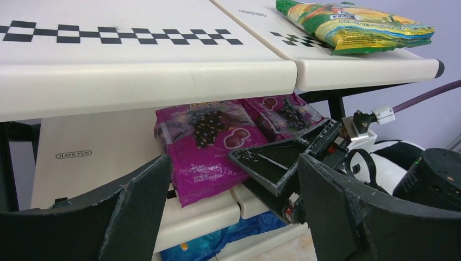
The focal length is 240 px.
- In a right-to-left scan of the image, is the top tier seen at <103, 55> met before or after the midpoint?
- After.
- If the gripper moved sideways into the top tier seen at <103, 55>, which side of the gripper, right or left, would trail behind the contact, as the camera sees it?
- Right.
